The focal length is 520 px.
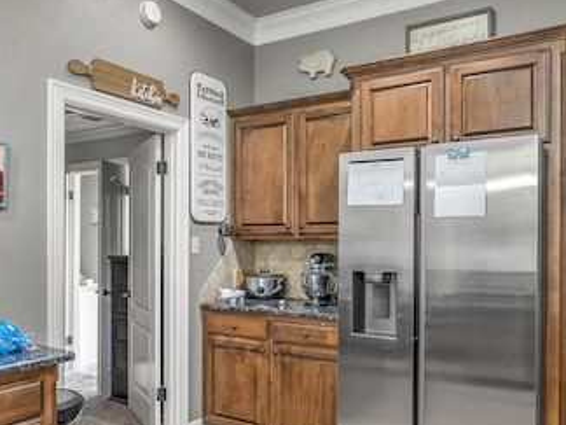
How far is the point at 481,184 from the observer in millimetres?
2319

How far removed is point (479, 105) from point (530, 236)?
0.75m

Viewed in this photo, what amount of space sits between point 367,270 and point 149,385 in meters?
1.88

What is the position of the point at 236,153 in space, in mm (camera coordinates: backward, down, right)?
(-3814, -417, -329)

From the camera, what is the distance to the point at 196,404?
11.5 feet

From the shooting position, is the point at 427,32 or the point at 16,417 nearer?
the point at 16,417

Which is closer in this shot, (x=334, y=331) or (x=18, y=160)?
(x=18, y=160)

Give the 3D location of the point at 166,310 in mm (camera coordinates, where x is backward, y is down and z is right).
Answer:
(-3418, 649, -761)

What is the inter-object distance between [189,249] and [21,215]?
1191 mm

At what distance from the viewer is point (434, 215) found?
242 cm

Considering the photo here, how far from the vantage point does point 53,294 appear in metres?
2.55

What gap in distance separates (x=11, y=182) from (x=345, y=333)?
1740mm

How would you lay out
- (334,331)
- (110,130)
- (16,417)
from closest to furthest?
(16,417) → (334,331) → (110,130)

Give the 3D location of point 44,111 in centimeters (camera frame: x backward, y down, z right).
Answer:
(-261, -48, -115)

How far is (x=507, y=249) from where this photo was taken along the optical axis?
2.25 m

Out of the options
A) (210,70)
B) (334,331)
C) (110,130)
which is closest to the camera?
(334,331)

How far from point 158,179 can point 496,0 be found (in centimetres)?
236

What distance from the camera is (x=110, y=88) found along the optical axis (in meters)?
2.94

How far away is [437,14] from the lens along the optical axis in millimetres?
3379

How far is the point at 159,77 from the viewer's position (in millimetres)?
3293

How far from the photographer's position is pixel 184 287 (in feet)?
11.2

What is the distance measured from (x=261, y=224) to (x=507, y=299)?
1.85 metres

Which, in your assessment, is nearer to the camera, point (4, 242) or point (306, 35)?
point (4, 242)
